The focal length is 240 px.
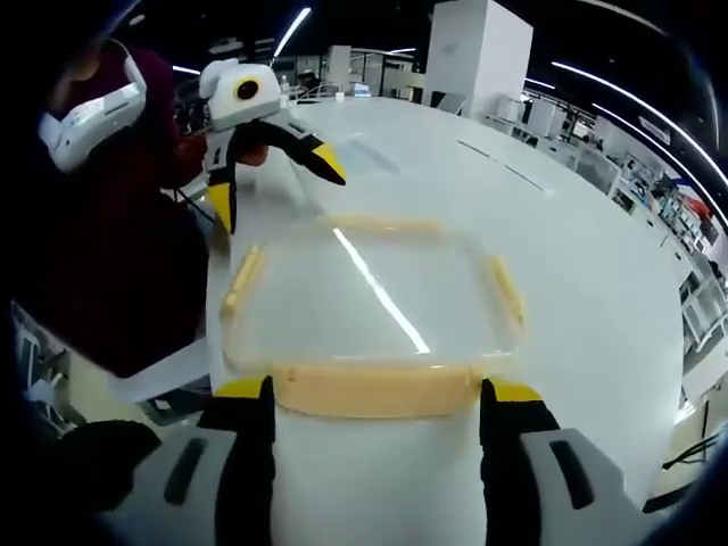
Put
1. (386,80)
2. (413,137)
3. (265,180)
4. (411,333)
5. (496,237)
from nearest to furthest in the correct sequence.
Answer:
(411,333) < (496,237) < (265,180) < (413,137) < (386,80)

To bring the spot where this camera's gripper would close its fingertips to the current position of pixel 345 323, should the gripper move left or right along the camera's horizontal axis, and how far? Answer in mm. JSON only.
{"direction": "left", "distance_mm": 34}

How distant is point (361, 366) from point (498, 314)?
11.7 centimetres

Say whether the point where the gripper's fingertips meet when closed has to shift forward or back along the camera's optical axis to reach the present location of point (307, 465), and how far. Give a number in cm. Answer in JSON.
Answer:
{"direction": "back", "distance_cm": 3.0}

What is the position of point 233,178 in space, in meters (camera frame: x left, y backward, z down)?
(0.140, -0.188, -0.097)

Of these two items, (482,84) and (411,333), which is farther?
(482,84)

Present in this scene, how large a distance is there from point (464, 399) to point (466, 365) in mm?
25

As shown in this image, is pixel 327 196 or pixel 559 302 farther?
pixel 327 196

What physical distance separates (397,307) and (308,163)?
0.17 meters

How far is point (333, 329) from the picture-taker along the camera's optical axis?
0.16 m

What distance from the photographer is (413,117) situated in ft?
2.59

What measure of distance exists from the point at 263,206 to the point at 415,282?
8.06 inches

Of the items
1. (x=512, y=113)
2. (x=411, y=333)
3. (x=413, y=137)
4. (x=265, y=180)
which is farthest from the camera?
(x=512, y=113)

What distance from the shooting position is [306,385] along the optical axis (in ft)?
0.43

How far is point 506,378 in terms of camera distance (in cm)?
13.9

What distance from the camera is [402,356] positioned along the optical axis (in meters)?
0.15

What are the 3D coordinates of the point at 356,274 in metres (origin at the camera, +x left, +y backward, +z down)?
(0.017, -0.195, -0.002)

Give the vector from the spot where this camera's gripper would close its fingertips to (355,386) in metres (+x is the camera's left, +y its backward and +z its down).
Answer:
(0.025, -0.005, 0.009)

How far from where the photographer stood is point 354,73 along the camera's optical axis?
491.2 centimetres

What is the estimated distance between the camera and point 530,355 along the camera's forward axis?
15.1cm

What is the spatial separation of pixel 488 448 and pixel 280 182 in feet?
1.19

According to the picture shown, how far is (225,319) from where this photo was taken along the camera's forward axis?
0.507 feet

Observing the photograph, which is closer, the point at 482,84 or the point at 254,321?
the point at 254,321

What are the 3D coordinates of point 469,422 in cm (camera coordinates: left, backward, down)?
(-5.5, -11.9, 8.8)

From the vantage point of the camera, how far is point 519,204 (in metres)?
0.32

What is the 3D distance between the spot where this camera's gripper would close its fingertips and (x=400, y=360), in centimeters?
2.0

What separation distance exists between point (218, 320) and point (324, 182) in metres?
0.23
